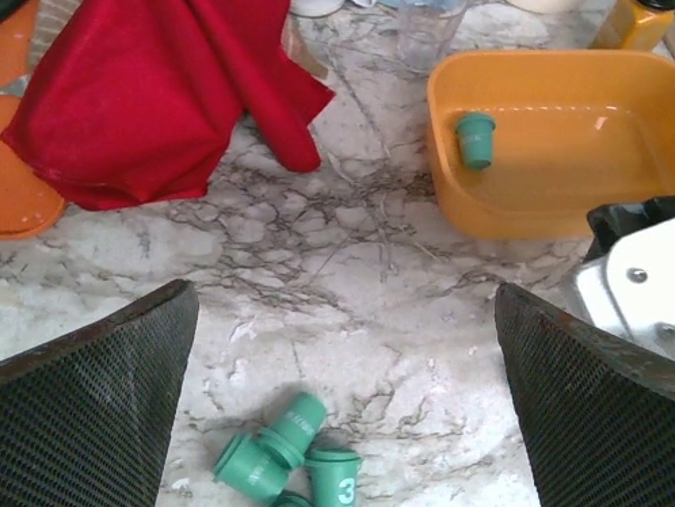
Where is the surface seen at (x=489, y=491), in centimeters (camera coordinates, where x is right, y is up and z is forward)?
(10.3, -16.1, 36.2)

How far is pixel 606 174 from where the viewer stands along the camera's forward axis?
0.472 m

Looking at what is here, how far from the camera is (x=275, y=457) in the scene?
0.341 m

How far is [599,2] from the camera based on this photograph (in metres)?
0.575

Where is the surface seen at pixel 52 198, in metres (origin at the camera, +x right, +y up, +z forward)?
(-0.229, 0.044, 0.427)

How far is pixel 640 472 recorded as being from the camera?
0.074 metres

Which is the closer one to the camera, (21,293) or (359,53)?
(21,293)

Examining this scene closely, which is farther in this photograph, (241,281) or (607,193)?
(607,193)

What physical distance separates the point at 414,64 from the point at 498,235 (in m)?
0.199

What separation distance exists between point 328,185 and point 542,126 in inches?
8.35

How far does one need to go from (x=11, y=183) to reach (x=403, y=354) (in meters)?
0.344

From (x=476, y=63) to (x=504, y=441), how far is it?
0.305 m

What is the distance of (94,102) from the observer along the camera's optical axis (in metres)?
0.419

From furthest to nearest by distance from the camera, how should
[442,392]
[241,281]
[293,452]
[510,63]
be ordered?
[510,63], [241,281], [442,392], [293,452]

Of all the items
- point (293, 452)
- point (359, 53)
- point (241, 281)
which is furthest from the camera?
point (359, 53)

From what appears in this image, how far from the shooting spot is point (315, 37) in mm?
528

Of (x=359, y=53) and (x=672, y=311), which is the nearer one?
(x=672, y=311)

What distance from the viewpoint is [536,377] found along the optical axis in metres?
0.115

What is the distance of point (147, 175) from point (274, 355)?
0.174 meters

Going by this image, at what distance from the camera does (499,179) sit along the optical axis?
463 mm

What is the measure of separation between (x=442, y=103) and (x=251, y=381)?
0.291 meters

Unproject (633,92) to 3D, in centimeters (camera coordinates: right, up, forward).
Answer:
(27.9, 15.1, 48.2)

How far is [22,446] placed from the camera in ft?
0.245
